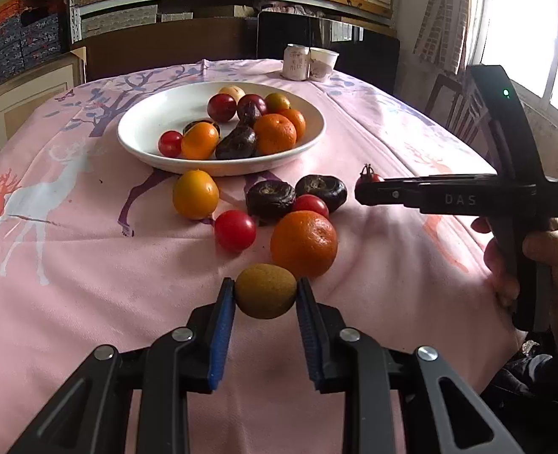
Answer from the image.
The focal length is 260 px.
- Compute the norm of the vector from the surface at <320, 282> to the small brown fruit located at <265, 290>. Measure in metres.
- 0.079 m.
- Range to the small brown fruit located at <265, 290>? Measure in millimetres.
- 105 mm.
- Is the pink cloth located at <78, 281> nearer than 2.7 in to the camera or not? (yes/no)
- No.
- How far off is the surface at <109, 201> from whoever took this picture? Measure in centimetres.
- 20.6 cm.
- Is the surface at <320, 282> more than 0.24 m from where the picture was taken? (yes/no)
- No.
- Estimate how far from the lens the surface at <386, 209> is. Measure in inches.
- 9.5 in.
